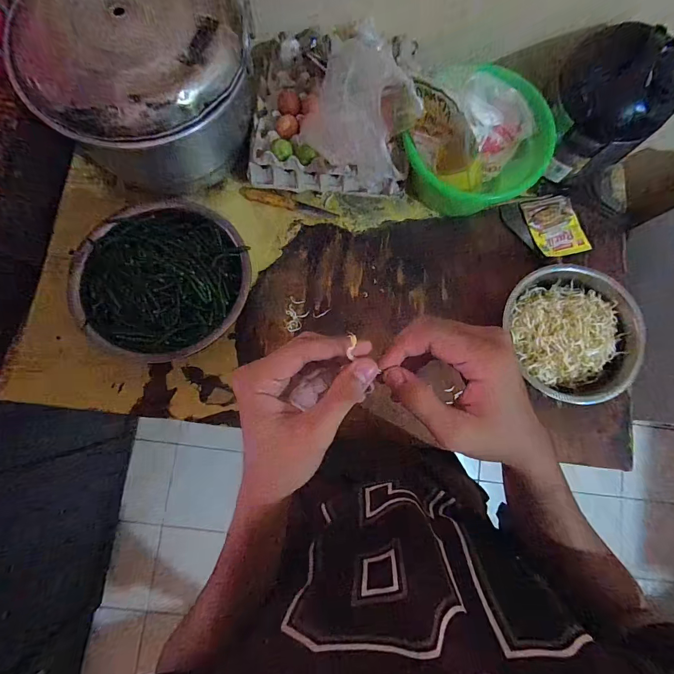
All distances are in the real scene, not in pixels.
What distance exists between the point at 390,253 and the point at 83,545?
127.1 centimetres

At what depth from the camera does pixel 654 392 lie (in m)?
1.09

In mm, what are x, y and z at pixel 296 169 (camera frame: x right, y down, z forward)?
(-82, -335, 738)

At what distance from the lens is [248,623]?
0.31 metres

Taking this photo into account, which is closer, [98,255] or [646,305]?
[98,255]

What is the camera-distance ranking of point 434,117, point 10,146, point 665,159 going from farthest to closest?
1. point 665,159
2. point 10,146
3. point 434,117

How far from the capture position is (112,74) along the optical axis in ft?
1.73

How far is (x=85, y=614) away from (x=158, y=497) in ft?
1.37

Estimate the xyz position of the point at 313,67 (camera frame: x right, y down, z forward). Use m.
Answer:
(-0.048, -0.547, 0.747)

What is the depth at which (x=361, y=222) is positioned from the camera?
80.5cm

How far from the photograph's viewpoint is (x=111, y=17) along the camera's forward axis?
1.829ft

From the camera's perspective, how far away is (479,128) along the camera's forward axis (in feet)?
2.40

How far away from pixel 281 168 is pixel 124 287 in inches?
14.65

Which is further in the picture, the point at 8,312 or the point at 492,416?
the point at 8,312

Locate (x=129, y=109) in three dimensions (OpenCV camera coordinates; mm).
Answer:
(-303, -332, 537)

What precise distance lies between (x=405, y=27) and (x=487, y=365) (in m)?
0.82

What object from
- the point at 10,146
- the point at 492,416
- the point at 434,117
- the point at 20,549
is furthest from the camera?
the point at 20,549

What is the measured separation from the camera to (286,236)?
79.9cm

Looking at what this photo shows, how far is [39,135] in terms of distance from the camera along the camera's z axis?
0.73 meters

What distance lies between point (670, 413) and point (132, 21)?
1.53m

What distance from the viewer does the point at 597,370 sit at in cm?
70.0

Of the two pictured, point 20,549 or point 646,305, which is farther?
point 646,305

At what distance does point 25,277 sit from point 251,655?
0.78 metres
